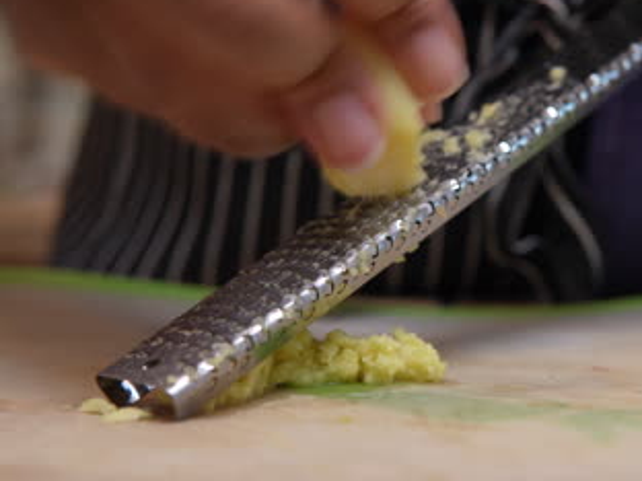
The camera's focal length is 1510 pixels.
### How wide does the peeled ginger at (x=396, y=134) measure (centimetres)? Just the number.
2.2

